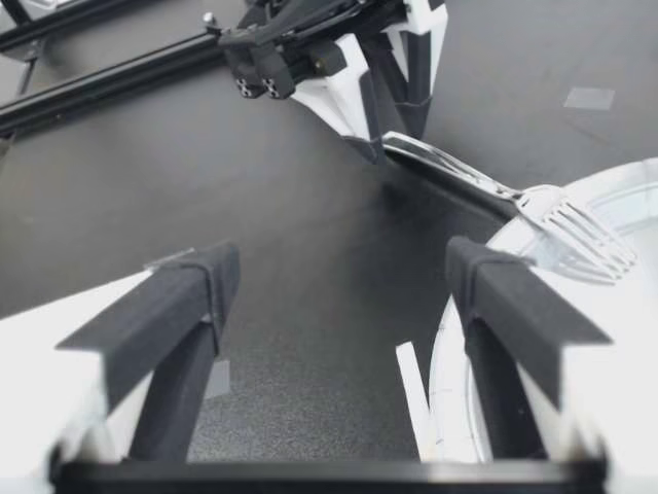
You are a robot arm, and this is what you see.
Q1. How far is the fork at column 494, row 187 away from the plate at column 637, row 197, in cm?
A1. about 9.5 cm

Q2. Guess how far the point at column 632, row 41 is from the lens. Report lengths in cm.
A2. about 44.5 cm

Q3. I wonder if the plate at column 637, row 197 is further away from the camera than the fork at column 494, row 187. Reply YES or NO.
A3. NO

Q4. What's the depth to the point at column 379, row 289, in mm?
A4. about 373 mm

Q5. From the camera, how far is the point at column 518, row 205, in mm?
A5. about 376 mm

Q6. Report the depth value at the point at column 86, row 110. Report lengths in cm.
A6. about 61.4 cm

